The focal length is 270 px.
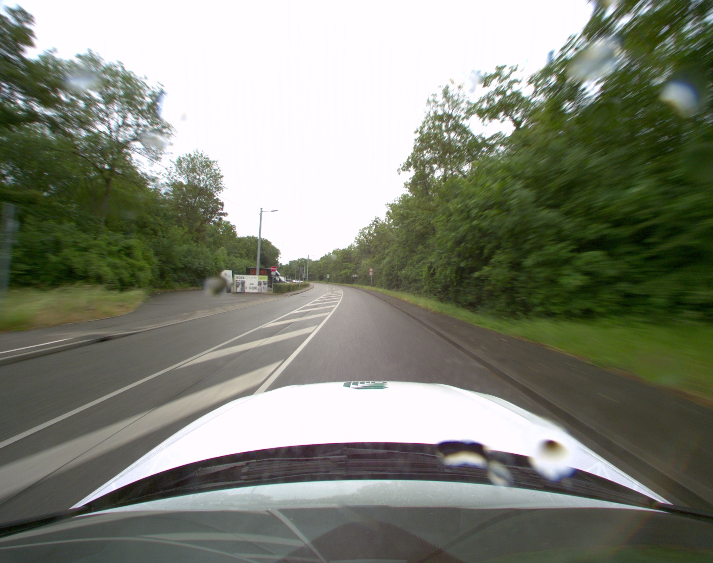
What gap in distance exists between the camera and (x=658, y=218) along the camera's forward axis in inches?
220

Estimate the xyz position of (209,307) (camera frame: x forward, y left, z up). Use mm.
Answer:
(15426, 8813, -1558)

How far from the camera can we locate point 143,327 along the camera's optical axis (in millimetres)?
8668

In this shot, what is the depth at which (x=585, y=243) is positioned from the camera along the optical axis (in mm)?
7961

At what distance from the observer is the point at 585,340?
5252 millimetres

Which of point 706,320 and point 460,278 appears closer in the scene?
point 706,320

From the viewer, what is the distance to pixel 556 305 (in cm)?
701

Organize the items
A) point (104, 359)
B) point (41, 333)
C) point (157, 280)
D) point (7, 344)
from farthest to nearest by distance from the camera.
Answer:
point (157, 280) > point (41, 333) > point (7, 344) > point (104, 359)

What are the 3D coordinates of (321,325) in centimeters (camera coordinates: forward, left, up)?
(946, 142, -158)

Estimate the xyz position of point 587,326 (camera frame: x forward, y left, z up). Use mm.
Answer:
(6037, -5123, -1040)

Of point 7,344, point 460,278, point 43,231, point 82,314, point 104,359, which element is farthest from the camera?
point 43,231

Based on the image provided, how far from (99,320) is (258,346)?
8.19 m

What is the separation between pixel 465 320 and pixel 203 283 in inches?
1524

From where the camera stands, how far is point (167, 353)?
19.0 feet

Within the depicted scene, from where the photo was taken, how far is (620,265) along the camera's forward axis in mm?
6122

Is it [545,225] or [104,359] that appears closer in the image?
[104,359]

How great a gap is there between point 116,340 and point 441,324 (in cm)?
916

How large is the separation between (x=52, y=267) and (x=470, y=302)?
23207mm

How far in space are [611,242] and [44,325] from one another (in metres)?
16.3

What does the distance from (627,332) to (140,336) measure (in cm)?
1174

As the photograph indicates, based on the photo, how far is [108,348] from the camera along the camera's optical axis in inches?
246

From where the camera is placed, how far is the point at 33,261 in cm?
1522

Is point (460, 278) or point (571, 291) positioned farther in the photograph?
point (460, 278)
